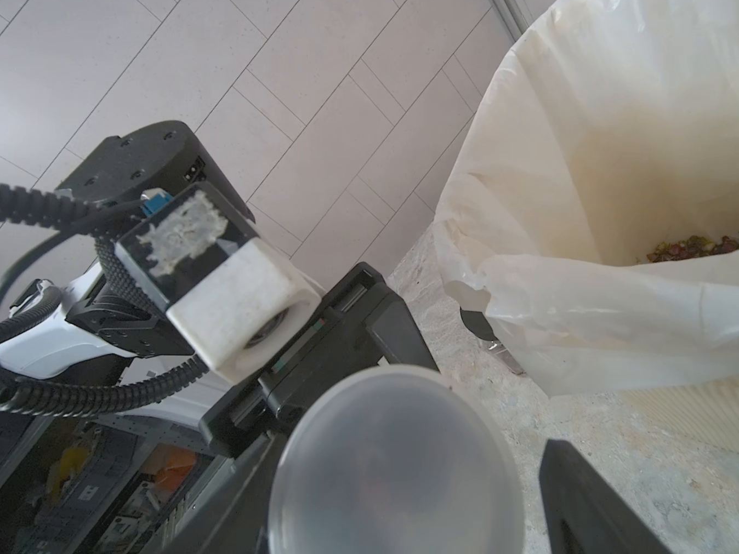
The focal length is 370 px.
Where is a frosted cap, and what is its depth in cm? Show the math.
Location: (369, 491)
Opposite edges: (281, 459), (512, 459)
Size in pixels = 512 − 281 = 231 px
True size ≈ 5.0 cm
Distance = focal length × true size ÷ size in pixels = 370 × 5.0 ÷ 231 = 8.0 cm
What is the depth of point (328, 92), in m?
0.699
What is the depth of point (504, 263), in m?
0.177
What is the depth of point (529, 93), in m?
0.285
